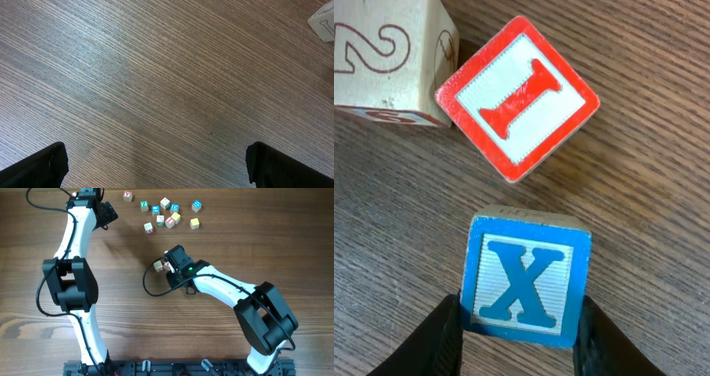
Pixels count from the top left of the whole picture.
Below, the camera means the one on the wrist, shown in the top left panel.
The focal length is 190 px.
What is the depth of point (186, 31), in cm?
19.2
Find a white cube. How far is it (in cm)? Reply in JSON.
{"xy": [329, 20], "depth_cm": 17.3}
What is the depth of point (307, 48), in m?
0.197
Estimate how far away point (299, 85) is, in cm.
19.7
